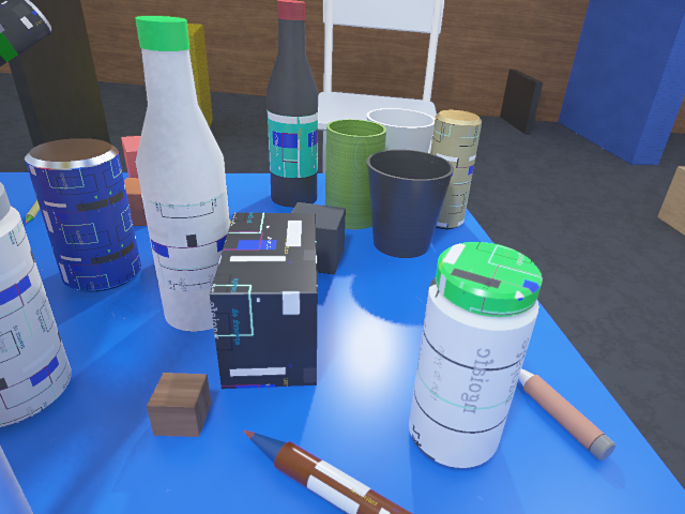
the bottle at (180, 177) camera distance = 348 mm.
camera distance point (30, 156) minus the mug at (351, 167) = -138 mm.
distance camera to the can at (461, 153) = 539 mm.
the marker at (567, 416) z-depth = 327 mm.
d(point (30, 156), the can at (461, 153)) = 401 mm.
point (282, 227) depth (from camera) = 399 mm.
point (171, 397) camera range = 317 mm.
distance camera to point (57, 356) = 342 mm.
